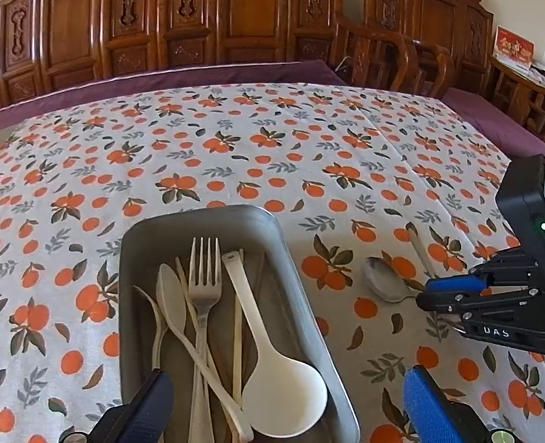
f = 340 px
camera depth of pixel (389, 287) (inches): 11.1
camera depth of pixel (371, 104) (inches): 25.6
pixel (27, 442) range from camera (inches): 6.3
